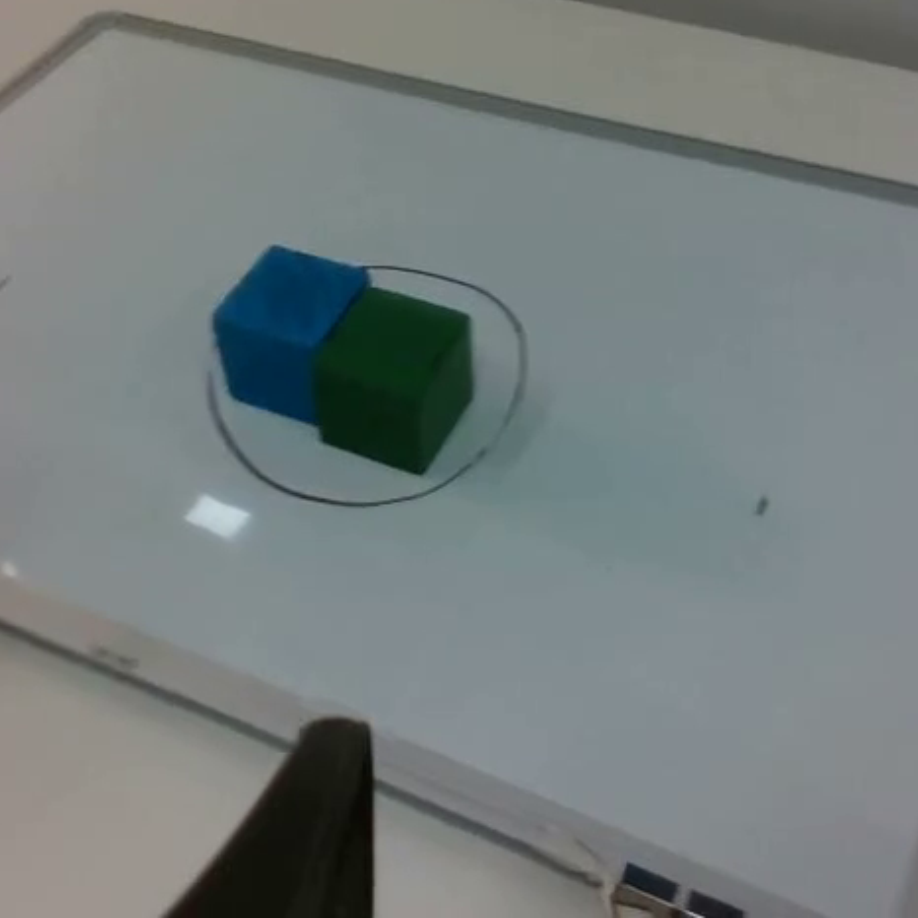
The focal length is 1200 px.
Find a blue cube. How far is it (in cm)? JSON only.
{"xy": [280, 327], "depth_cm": 48.4}
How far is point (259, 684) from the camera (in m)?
0.436
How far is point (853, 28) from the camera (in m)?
0.714
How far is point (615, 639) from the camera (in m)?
0.440
